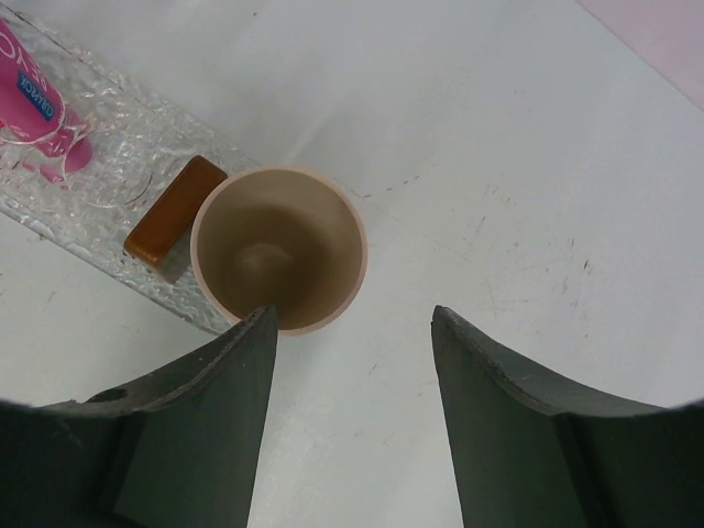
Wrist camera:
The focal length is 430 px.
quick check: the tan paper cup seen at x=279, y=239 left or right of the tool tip left
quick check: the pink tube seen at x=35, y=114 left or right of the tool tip left
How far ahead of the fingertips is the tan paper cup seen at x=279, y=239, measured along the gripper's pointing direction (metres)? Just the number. 0.110
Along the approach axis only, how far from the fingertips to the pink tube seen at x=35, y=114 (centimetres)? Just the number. 9.8
